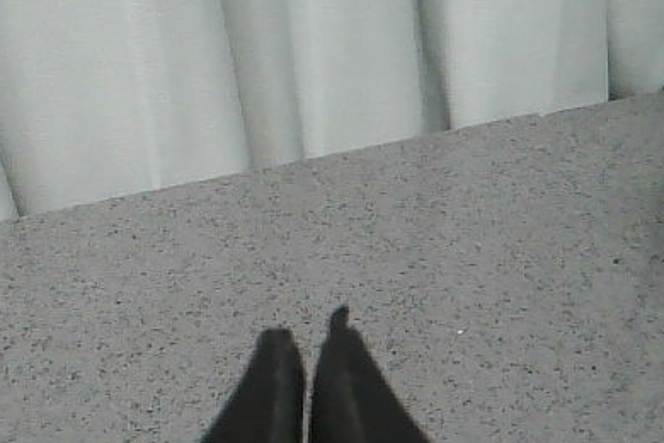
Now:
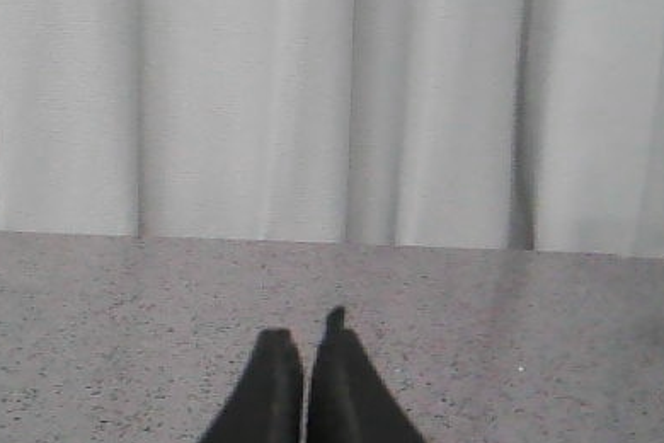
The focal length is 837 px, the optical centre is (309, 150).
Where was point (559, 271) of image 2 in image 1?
[481, 155]
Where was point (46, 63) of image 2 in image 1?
out of view
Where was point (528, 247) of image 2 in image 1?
[445, 123]
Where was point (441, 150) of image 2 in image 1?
[337, 49]
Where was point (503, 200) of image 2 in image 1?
[412, 81]
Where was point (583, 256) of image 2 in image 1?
[503, 123]
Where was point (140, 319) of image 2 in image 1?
[37, 361]
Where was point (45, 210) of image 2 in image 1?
out of view
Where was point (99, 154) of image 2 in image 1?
out of view
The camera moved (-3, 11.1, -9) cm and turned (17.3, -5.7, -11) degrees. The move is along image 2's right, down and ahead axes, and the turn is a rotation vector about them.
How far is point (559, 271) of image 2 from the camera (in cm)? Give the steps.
In image 1: (481, 155)
Lens distortion: small
Without the rotation = (481, 155) rotated by (-17.3, 5.7, 11) degrees = (552, 464)
Disparity in y = 464 − 271 = 193 px
Pixels from centre = 464 − 150 = 314 px
Depth = (focal length × move down − pixels from centre × move ahead) / disparity = (837 × 11.1 − 314 × (-9)) / 193 = (9290.7 − (-2826)) / 193 = 12116.7 / 193 = 62.8 cm
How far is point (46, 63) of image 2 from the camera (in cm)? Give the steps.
In image 1: out of view, so can't triangulate
Depth ≈ 58.8 cm
